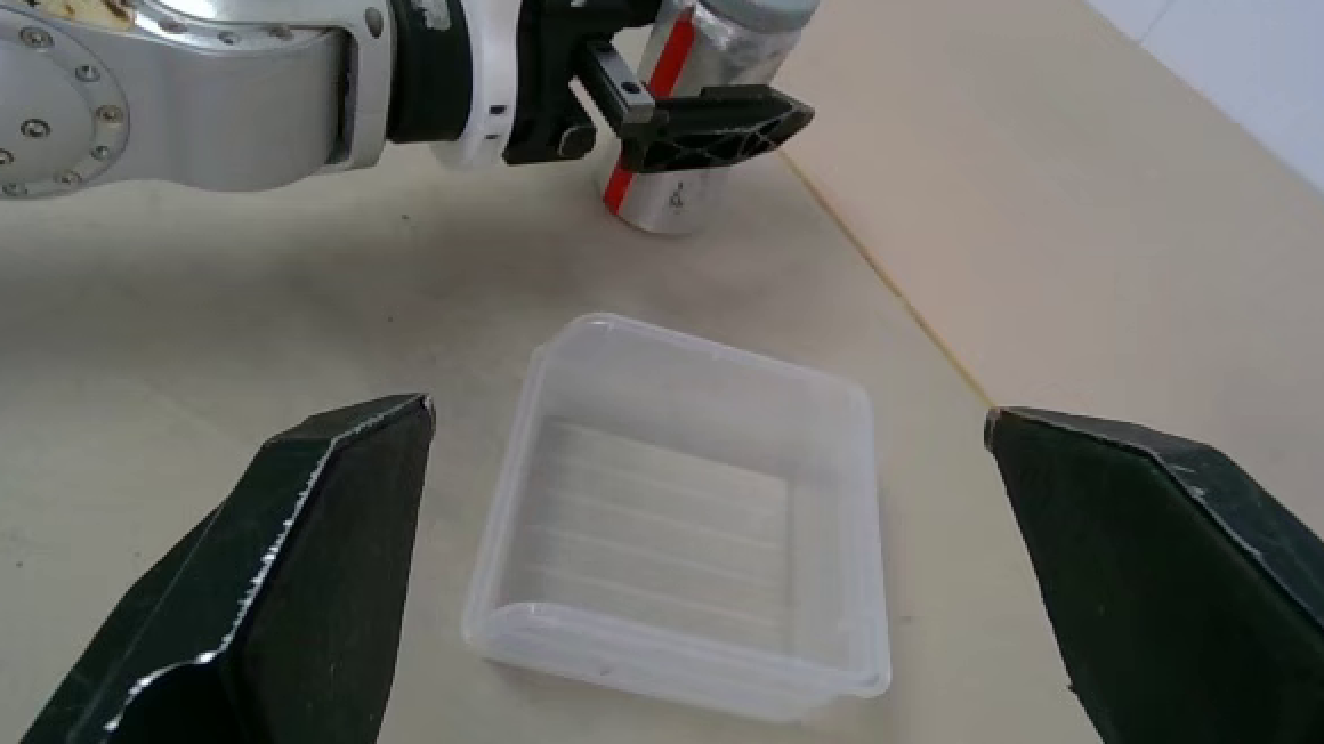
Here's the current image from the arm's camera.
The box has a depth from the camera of 29.3 cm.
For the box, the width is 12.0 cm.
